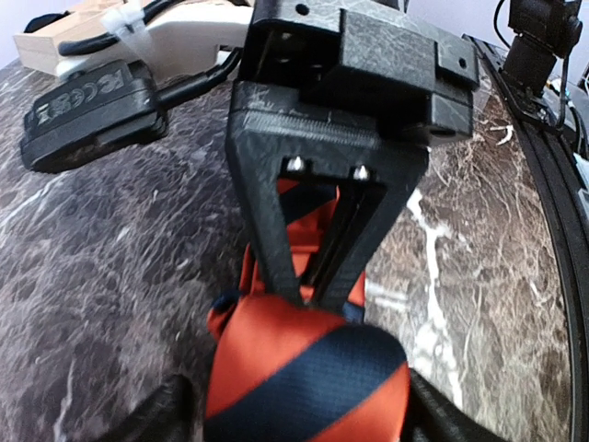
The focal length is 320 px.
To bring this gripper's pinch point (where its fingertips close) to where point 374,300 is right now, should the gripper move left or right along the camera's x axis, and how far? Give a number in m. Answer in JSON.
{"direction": "right", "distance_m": 0.037}

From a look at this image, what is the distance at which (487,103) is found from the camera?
0.897ft

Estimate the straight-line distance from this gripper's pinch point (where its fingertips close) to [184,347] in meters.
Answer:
0.052

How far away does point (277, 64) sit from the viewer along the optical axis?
0.258ft

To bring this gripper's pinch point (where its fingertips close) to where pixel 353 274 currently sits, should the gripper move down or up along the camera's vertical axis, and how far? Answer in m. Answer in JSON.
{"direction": "up", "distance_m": 0.036}

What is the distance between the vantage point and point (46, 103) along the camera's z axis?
0.247 feet

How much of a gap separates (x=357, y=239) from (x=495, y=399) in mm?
104

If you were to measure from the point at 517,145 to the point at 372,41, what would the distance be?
0.839 ft

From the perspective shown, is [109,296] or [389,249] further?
[389,249]

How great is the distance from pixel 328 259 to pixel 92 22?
1.191 ft

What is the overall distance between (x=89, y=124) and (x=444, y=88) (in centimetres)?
10.3

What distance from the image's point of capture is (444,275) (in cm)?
14.7

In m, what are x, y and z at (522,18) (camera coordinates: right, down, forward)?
(0.265, -0.228, 0.233)

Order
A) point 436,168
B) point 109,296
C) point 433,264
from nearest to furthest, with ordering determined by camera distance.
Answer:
point 109,296 < point 433,264 < point 436,168

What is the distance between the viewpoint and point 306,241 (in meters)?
0.121

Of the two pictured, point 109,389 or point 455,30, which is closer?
point 109,389

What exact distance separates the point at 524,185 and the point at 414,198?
0.111 m

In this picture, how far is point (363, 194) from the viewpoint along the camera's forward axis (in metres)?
0.108

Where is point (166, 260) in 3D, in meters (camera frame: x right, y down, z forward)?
(-0.058, 0.018, 0.144)

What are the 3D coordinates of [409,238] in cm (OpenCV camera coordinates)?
(6.6, 0.9, 15.9)

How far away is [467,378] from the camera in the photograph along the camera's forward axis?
11.4 centimetres

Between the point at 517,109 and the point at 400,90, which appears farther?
the point at 517,109

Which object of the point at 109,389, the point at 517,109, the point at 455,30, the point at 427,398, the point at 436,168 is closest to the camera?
the point at 427,398

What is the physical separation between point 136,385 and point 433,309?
13.6cm

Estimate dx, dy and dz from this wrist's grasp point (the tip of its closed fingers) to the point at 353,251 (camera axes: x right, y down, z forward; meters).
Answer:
(0.020, -0.044, 0.013)

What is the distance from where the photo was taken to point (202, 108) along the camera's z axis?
0.224m

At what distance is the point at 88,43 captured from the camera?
2.90 inches
